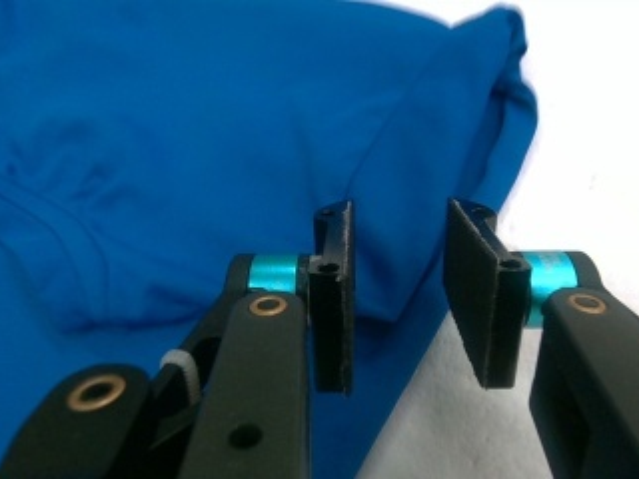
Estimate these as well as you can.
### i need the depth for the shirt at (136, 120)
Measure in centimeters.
17.8 centimeters

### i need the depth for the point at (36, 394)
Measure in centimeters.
11.9 centimeters

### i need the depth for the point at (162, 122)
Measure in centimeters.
17.3 centimeters

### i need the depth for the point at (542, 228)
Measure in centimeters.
11.8 centimeters

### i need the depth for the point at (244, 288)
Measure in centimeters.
7.8 centimeters

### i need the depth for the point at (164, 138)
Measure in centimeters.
16.8 centimeters

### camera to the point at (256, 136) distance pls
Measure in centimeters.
15.4 centimeters

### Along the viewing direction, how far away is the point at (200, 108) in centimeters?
17.1 centimeters

